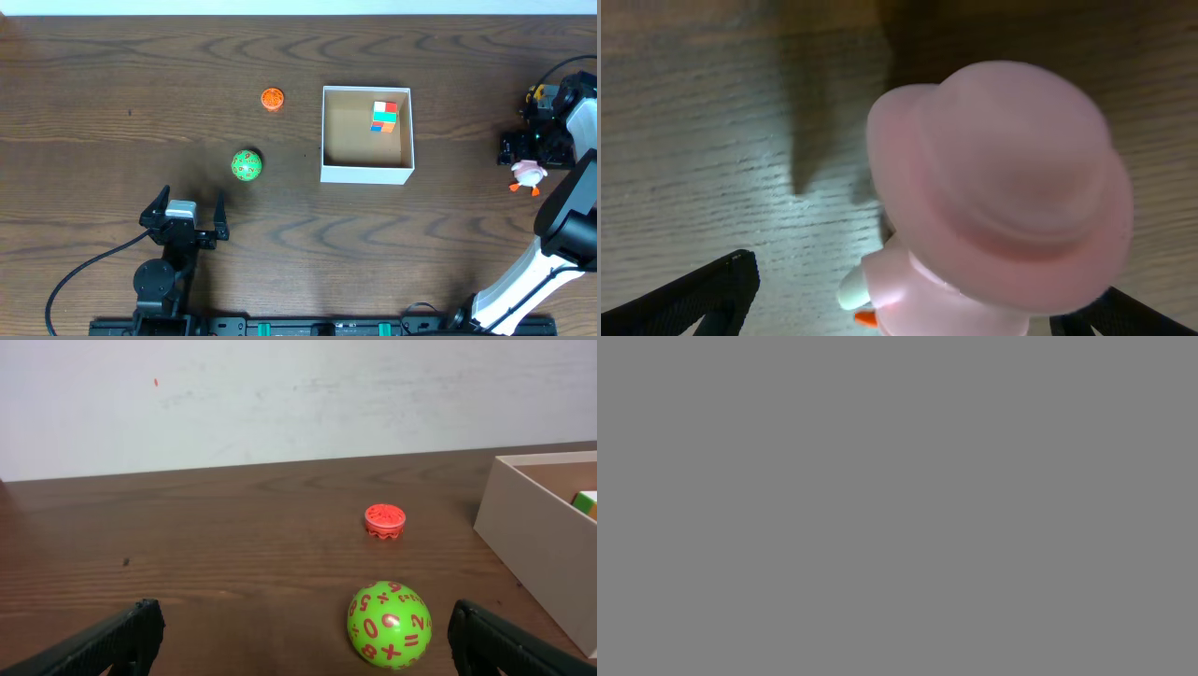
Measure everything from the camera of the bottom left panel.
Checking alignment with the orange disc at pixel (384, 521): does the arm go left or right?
right
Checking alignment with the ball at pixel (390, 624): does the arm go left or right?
right
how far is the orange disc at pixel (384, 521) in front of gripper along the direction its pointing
26.6cm
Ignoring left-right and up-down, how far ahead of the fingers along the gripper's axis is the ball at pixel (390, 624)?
8.4cm
